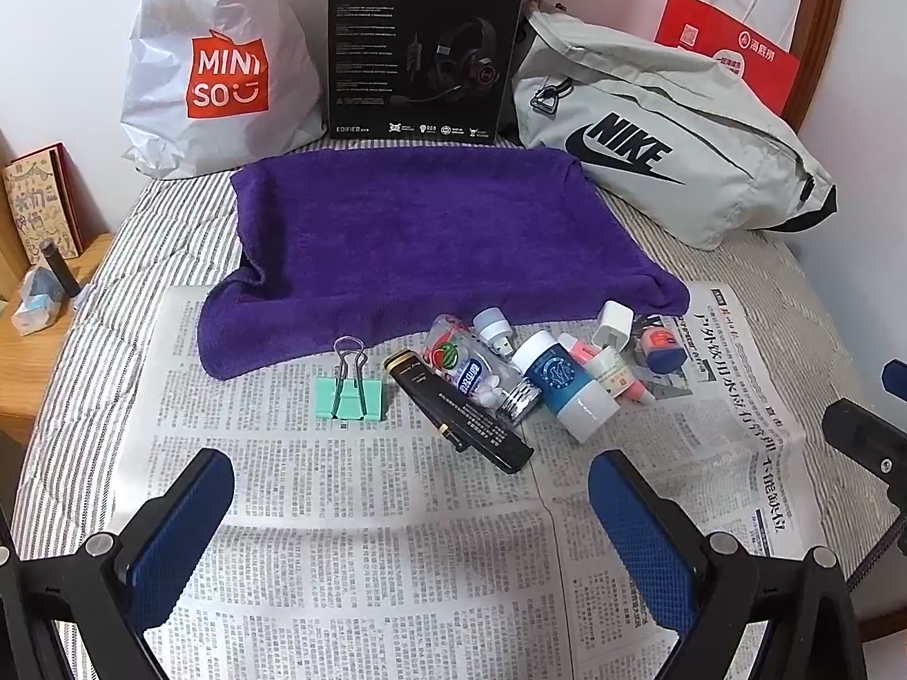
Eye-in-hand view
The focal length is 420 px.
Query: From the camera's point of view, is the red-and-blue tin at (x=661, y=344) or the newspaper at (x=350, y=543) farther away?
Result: the red-and-blue tin
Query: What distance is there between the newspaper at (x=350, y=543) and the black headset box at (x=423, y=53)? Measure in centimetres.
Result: about 47.1 centimetres
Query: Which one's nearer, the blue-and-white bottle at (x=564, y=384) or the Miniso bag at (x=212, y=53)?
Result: the blue-and-white bottle
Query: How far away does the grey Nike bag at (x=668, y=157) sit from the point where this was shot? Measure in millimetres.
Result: about 368 millimetres
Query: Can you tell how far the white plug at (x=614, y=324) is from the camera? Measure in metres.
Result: about 0.296 metres
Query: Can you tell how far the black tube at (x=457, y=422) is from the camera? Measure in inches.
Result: about 9.7 inches
